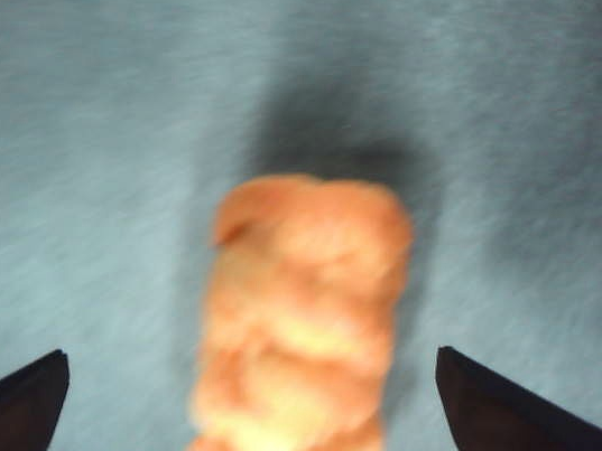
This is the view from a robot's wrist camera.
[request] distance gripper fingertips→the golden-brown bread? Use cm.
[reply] 1.3 centimetres.
